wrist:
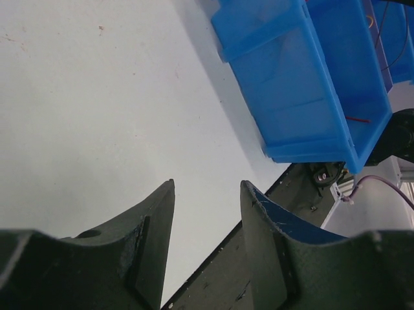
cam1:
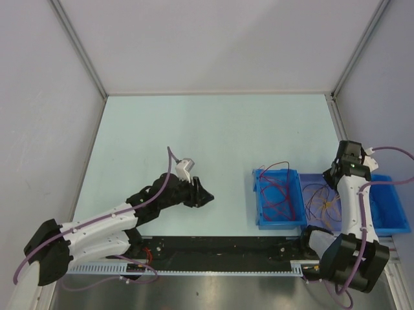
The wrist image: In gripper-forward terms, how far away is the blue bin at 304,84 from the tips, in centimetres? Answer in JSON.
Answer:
{"value_cm": 14.1}
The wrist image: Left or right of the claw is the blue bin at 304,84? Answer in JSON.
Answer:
{"value": "right"}
